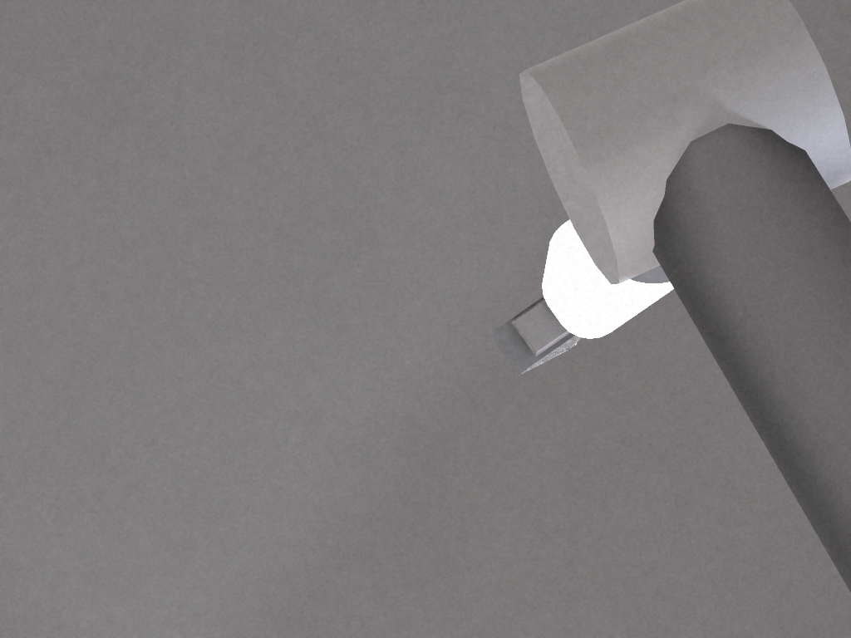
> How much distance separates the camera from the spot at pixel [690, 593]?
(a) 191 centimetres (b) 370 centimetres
(a)
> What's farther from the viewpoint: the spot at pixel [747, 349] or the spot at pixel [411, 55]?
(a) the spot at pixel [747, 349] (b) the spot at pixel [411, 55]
(b)
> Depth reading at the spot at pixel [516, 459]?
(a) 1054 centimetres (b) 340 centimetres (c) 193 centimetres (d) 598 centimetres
(c)
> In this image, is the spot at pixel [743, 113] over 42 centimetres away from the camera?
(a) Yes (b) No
(a)
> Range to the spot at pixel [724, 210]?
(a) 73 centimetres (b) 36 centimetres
(a)
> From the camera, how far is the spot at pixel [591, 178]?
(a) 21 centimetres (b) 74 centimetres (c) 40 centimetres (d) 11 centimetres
(b)
